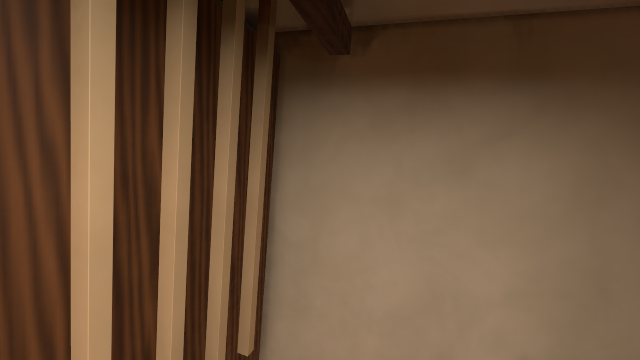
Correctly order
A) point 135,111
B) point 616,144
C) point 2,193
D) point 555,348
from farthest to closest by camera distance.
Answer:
point 555,348
point 616,144
point 135,111
point 2,193

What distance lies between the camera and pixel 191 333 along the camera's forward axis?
3.587ft

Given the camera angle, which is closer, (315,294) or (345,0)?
(345,0)

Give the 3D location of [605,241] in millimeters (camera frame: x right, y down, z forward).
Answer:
(1188, 256, 1100)

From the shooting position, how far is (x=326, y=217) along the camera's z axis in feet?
4.89

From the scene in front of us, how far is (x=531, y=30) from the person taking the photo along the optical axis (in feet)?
3.73

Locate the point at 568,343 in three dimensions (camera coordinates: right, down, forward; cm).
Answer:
(109.3, 71.9, 116.3)

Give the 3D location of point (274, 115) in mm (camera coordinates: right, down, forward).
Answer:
(-264, -375, 1535)

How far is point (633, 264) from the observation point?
42.37 inches

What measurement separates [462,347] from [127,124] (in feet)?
5.53

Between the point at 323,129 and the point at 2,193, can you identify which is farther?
the point at 323,129

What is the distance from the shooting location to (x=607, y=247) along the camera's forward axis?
43.29 inches

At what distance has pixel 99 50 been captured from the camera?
540 millimetres

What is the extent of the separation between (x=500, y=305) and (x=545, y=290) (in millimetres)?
195

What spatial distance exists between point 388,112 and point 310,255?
2.959 ft

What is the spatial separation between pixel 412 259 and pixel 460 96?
32.61 inches

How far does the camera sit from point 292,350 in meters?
1.61

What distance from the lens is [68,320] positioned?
2.205 ft

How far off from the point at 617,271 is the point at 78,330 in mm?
1841

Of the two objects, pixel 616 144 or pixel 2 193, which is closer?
pixel 2 193

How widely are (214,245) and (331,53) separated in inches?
39.06

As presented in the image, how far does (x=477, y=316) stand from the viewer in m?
1.27

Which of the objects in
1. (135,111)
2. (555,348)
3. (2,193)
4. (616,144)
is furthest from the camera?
(555,348)
